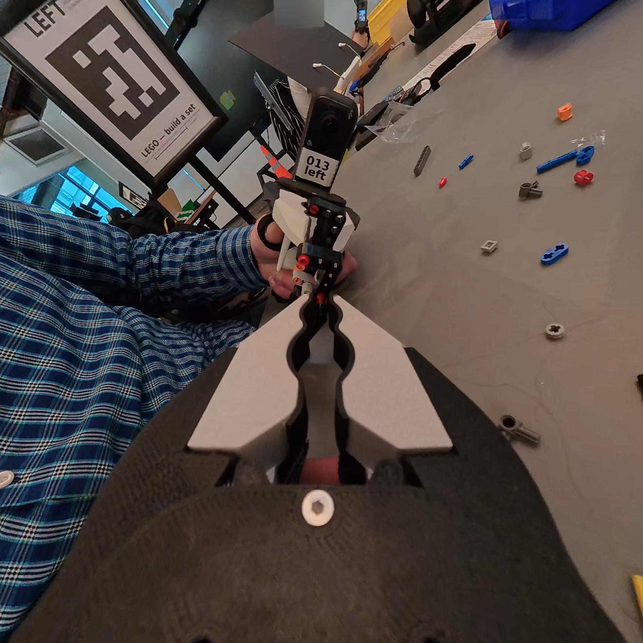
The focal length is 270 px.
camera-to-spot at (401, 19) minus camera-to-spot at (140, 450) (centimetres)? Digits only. 106.6
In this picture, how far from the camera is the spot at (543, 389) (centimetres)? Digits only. 13.2
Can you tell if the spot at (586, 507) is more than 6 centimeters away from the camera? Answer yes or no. yes
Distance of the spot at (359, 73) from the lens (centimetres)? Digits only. 138.8
